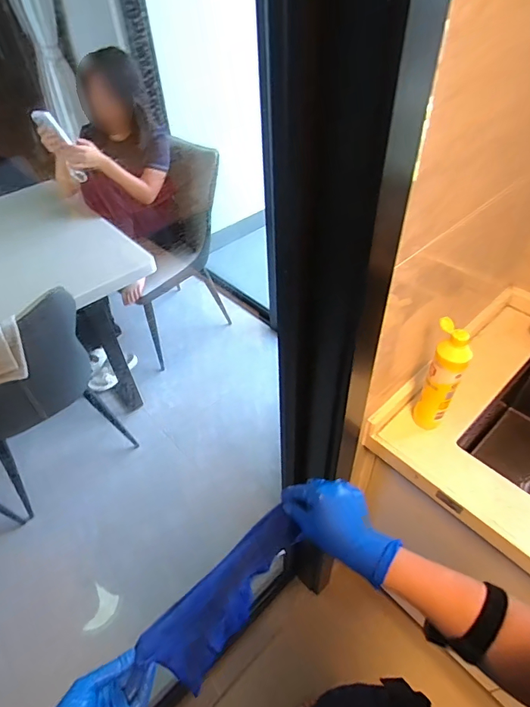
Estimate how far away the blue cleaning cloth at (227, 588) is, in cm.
56.5
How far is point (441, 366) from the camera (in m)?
0.739
